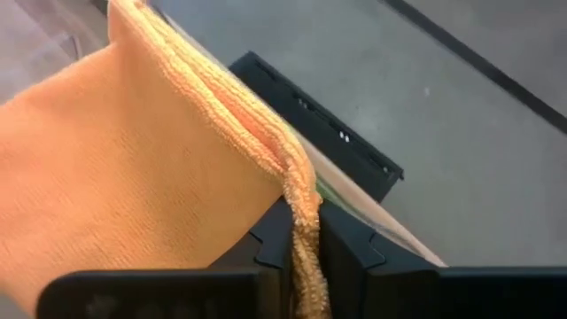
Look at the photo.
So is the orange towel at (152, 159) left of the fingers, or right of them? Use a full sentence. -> For alignment with the orange towel at (152, 159), the direction of travel is left.
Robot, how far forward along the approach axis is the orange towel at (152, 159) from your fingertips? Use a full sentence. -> The forward distance from the fingertips along the gripper's pointing direction to the orange towel at (152, 159) is 4.4cm.
